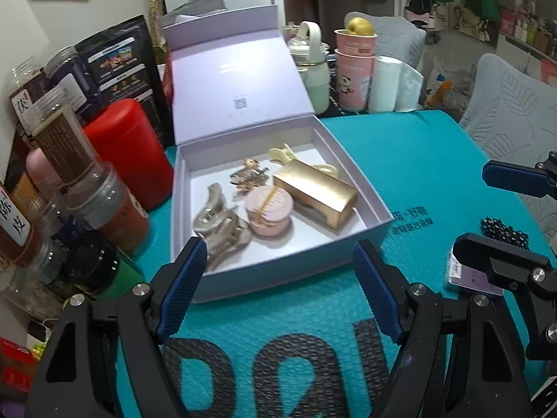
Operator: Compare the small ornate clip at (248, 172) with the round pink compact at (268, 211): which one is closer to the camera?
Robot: The round pink compact
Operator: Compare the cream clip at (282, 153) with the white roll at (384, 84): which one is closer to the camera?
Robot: The cream clip
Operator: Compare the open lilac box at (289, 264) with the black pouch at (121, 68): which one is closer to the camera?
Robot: The open lilac box
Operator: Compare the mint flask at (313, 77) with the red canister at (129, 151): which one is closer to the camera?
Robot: The red canister
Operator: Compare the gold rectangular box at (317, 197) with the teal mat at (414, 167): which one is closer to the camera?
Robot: The gold rectangular box
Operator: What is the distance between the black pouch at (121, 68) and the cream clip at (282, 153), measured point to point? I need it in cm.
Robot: 30.3 cm
